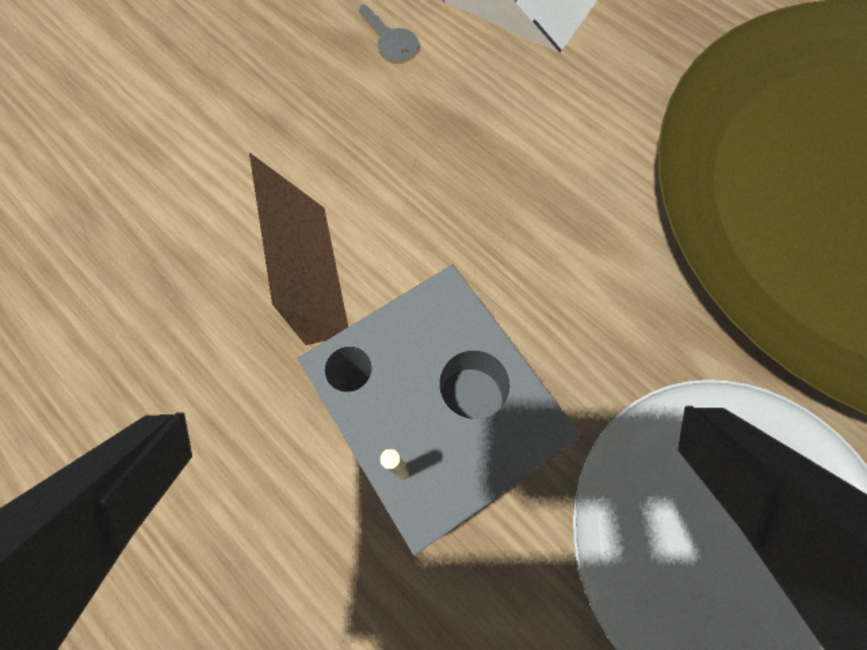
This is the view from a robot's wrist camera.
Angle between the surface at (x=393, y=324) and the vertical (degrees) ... 90
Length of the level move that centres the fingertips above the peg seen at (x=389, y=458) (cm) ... 1.3
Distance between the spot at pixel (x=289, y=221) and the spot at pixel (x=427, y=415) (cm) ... 11.7
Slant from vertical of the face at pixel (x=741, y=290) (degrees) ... 69
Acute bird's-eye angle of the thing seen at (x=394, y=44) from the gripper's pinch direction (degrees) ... 64
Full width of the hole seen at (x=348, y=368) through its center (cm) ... 1.7
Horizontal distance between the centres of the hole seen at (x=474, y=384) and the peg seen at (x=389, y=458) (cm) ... 4.0
